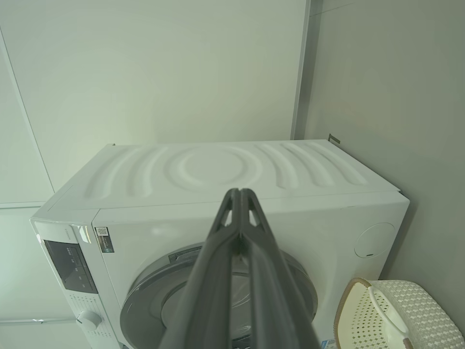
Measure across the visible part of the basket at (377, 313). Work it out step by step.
Actual span ≈ 26.4 cm
Edges: (336, 313), (445, 313)
Span in the image = 445 − 336 = 109 px
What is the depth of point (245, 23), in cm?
91.9
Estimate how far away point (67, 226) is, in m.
0.444
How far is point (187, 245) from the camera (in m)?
0.525
